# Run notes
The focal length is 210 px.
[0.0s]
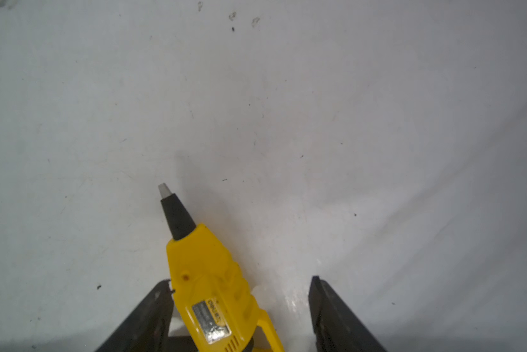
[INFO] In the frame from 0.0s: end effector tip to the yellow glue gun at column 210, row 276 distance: 0.7 inches.
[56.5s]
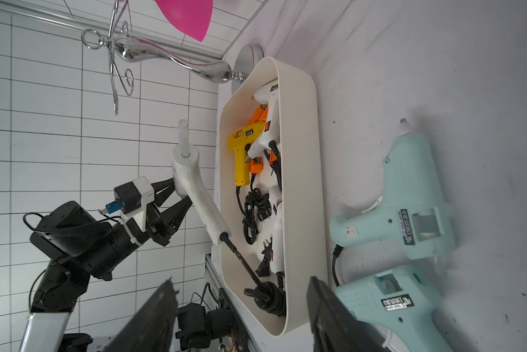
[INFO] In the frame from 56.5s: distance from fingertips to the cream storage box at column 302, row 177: 8.0 inches.
